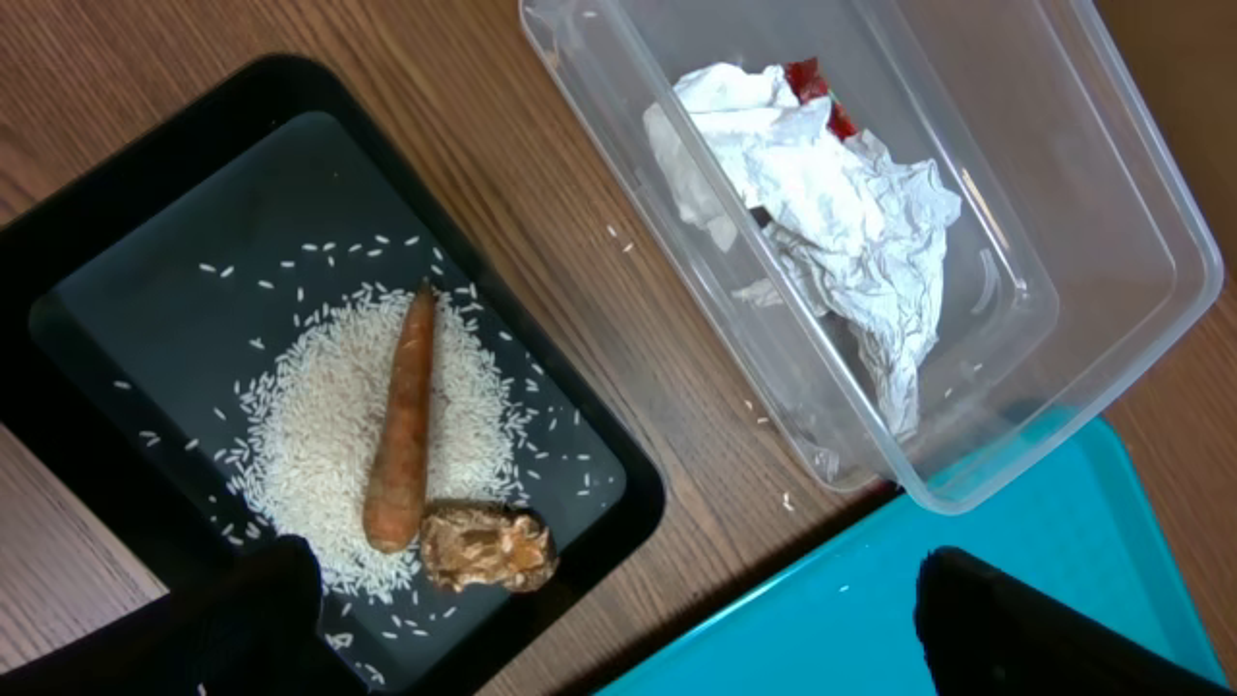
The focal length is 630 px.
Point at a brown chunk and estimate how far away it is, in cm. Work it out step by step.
Position in the image: (489, 548)
Opposite edges: (422, 544), (553, 548)
Apparent size = √((553 − 422)² + (548 − 544)²) = 131 px
Physical size ≈ 6.2 cm
Distance = focal length × physical size ÷ apparent size = 630 × 6.2 ÷ 131 = 29.8 cm
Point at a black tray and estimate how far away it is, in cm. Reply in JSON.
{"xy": [116, 213], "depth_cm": 27.3}
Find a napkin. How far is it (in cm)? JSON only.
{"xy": [832, 213], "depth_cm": 30.1}
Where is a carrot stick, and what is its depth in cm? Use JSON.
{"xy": [402, 445], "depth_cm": 28.4}
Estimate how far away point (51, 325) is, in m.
0.278
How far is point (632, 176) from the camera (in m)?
0.328
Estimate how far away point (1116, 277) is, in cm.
31.6
